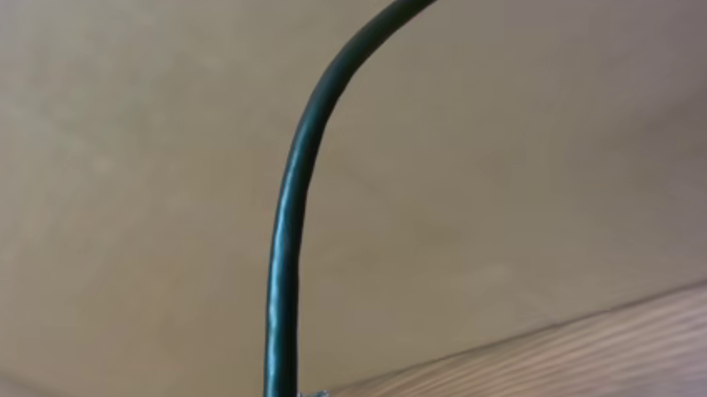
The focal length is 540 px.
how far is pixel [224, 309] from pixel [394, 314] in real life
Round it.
approximately 19 cm
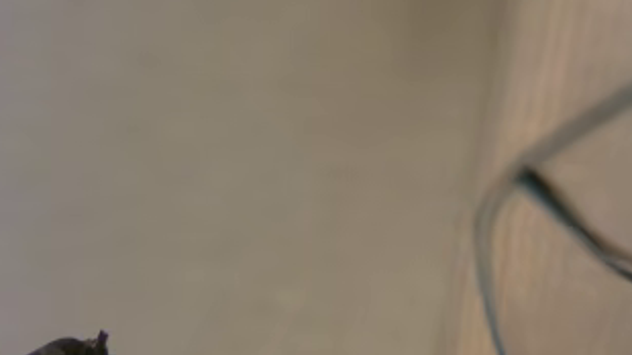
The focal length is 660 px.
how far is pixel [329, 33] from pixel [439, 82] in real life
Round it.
approximately 7 cm
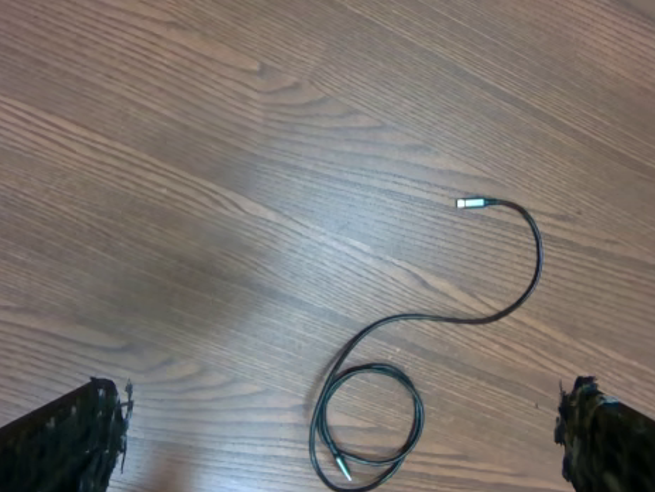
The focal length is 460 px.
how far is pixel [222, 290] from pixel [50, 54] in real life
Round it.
approximately 25 cm
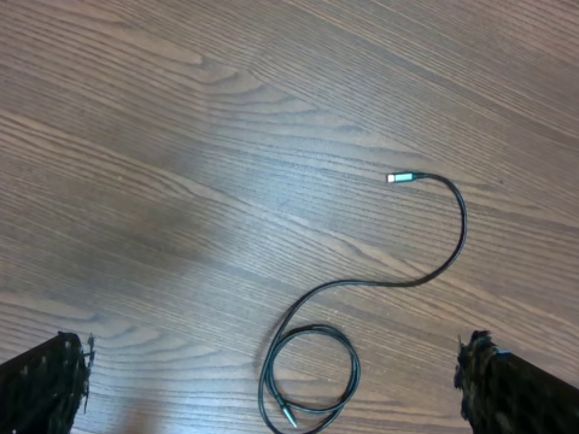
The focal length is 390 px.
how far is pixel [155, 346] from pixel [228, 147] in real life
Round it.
approximately 22 cm
